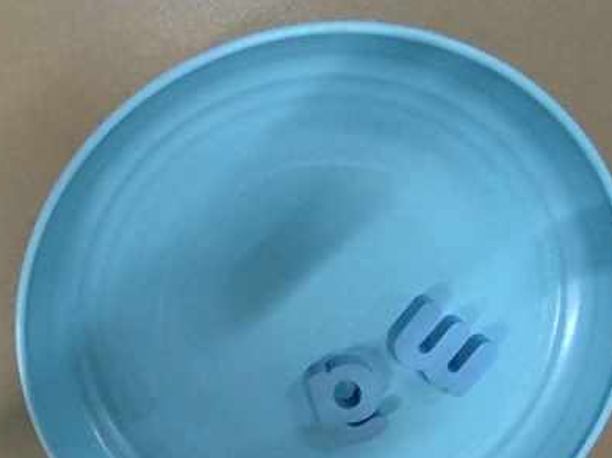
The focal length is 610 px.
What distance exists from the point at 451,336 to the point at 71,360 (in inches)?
5.05

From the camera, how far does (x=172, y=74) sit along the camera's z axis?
0.163 m

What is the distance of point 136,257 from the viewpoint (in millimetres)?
196

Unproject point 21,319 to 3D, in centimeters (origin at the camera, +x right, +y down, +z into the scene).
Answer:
(-8.4, 2.7, 17.5)

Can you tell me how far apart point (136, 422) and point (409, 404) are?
0.098 m

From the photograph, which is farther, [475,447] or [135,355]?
[475,447]

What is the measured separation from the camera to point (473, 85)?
0.602ft

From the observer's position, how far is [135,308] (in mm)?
200

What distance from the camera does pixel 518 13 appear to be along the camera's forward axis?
0.198m

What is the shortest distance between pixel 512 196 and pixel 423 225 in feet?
0.101

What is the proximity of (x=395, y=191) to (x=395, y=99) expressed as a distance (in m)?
0.030

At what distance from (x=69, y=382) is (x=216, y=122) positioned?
97 mm

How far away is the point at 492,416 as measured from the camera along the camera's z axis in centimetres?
22.3

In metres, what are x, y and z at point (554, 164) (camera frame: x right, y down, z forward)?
(0.078, -0.020, 0.194)

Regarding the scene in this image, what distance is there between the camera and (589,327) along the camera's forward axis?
20.8cm

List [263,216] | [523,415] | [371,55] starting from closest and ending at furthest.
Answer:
[371,55], [263,216], [523,415]

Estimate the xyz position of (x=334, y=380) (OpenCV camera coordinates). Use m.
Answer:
(0.010, 0.053, 0.207)

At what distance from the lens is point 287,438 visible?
0.218 meters

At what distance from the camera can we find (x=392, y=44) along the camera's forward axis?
0.569ft

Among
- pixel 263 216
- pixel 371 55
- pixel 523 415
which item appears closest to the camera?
pixel 371 55

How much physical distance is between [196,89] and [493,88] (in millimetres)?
86

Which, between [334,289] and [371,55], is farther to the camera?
[334,289]
